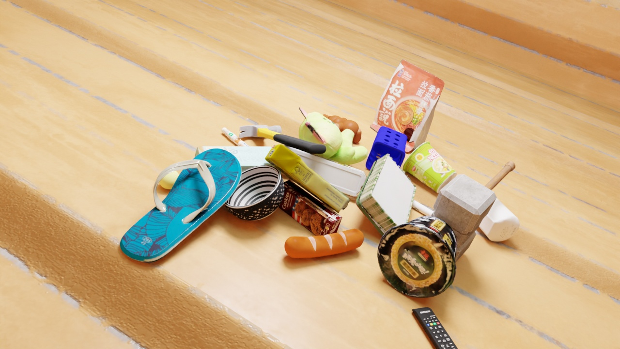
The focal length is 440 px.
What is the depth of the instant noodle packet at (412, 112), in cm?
128.4
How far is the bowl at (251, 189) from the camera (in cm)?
85.5
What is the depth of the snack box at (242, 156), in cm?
95.6
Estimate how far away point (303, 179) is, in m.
0.874
